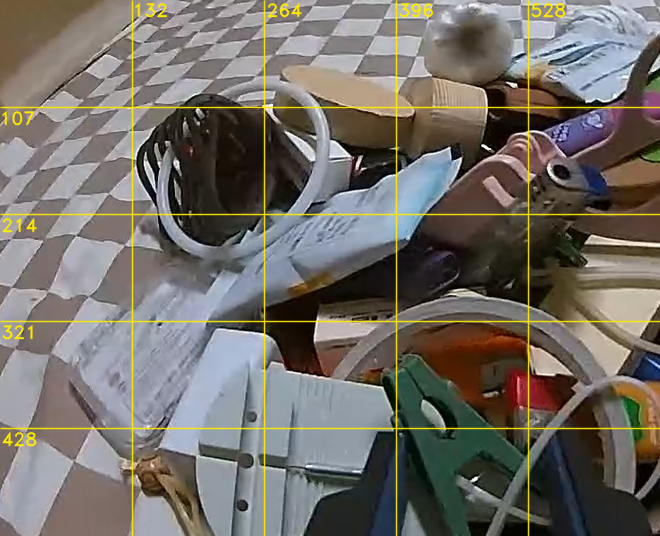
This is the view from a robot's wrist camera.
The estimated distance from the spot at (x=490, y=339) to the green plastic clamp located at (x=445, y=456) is 1.6 in.
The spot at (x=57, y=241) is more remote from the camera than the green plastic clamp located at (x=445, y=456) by 7.7 in.
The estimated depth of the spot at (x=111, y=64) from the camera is 20.6 in.
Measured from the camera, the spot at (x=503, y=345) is 5.3 in away.
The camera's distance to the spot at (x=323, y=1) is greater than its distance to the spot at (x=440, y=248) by 13.4 in.
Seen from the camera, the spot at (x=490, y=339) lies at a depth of 5.4 in.
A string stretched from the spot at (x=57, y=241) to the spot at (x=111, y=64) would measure 11.9 in.
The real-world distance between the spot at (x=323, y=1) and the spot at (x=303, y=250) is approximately 16.5 in.
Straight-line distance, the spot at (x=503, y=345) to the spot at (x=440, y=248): 1.7 in.
